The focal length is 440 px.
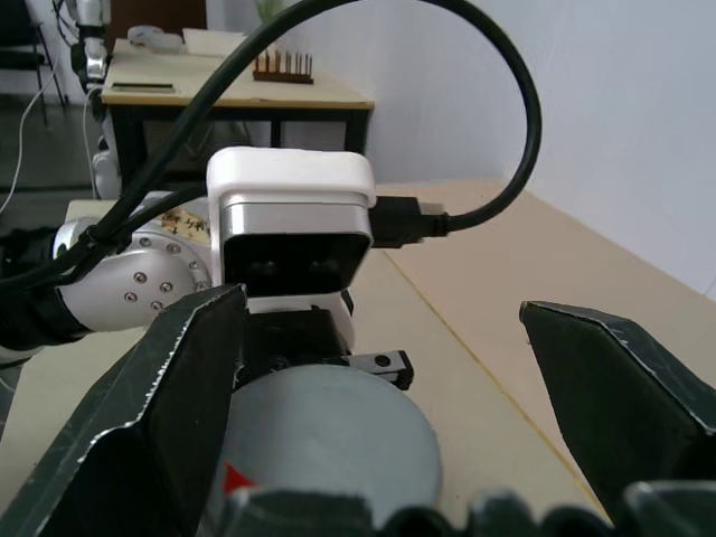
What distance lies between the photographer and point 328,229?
0.123 m

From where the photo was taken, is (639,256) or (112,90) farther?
(112,90)

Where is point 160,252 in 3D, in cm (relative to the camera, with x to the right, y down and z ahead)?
(-9.0, -0.7, 20.6)

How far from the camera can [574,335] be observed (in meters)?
0.081

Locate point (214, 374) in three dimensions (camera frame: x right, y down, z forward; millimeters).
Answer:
(-25, 19, 78)

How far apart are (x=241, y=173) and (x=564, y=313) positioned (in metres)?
0.086

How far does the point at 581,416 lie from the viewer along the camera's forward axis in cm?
7.9

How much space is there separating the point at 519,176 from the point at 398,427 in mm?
102

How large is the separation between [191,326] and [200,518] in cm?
3.1

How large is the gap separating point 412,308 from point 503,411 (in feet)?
0.497

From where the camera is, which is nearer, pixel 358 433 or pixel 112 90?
pixel 358 433

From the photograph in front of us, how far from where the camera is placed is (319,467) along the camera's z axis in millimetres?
91

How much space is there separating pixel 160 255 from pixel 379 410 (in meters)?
0.146

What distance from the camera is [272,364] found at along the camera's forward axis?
139mm

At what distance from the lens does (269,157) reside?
12.4 cm

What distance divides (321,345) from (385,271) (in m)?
0.402

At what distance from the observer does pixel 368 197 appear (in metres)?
0.130

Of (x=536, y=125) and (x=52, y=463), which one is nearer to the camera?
(x=52, y=463)

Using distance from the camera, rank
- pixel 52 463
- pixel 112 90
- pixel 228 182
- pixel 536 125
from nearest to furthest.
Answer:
pixel 52 463 < pixel 228 182 < pixel 536 125 < pixel 112 90

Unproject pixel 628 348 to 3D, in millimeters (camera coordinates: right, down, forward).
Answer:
(43, 13, 68)

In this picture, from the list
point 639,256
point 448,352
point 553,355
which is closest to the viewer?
point 553,355

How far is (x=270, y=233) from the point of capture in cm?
11.9

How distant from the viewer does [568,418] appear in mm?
84
